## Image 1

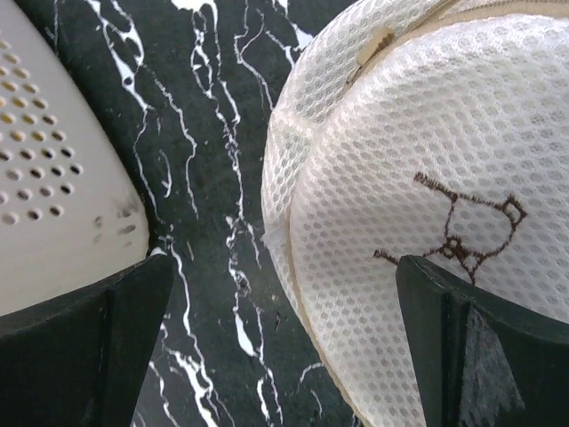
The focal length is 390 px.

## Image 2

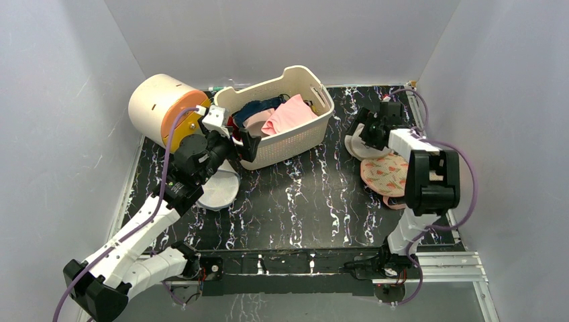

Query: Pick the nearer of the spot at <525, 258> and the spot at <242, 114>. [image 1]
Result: spot at <525, 258>
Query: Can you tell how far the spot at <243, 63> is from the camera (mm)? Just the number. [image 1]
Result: 191
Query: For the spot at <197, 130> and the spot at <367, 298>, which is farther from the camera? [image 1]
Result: spot at <197, 130>
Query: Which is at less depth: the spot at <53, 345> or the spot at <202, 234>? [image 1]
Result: spot at <53, 345>
